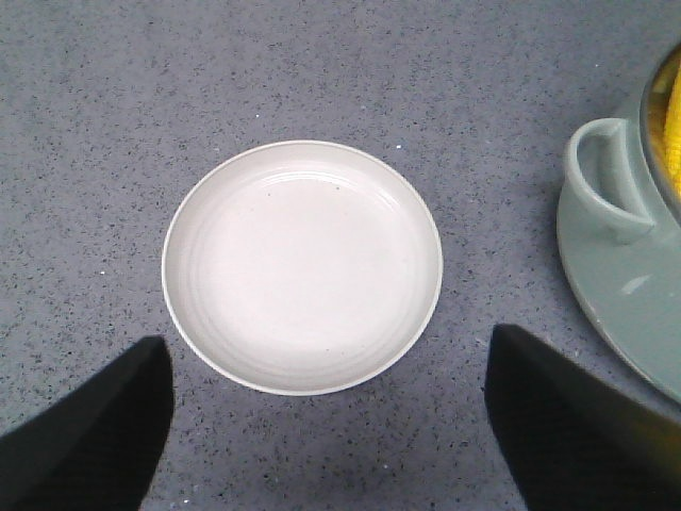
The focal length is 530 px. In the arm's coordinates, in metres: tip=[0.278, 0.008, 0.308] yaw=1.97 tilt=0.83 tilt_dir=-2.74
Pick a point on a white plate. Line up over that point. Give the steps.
White plate: at (301, 270)
Where the gripper would land: (320, 449)
Error right in the picture ≈ -0.014 m
Error up in the picture ≈ 0.118 m
Picture right, in the arm's axes = (cos(yaw), sin(yaw)) = (cos(1.97), sin(1.97)) = (-0.389, 0.921)
Picture up, in the arm's axes = (-sin(yaw), cos(yaw)) = (-0.921, -0.389)
Move = error right × picture right + error up × picture up = -0.014 × (-0.389, 0.921) + 0.118 × (-0.921, -0.389) = (-0.103, -0.059) m
New position = tip + move = (0.278, 0.008) + (-0.103, -0.059) = (0.175, -0.051) m
Distance to move = √((-0.103)² + (-0.059)²) = 0.119 m
Already lined up (within 0.02 m)? 0.119 ≥ 0.02, so no
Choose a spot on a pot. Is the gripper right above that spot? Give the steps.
Pot: at (618, 204)
Where the gripper would land: (320, 449)
Error right in the picture ≈ 0.165 m
Error up in the picture ≈ 0.119 m
Picture right, in the arm's axes = (cos(yaw), sin(yaw)) = (cos(1.97), sin(1.97)) = (-0.389, 0.921)
Picture up, in the arm's axes = (-sin(yaw), cos(yaw)) = (-0.921, -0.389)
Move = error right × picture right + error up × picture up = 0.165 × (-0.389, 0.921) + 0.119 × (-0.921, -0.389) = (-0.174, 0.106) m
New position = tip + move = (0.278, 0.008) + (-0.174, 0.106) = (0.104, 0.114) m
Distance to move = √((-0.174)² + 0.106²) = 0.204 m
Lined up (within 0.02 m)? 0.204 ≥ 0.02, so no
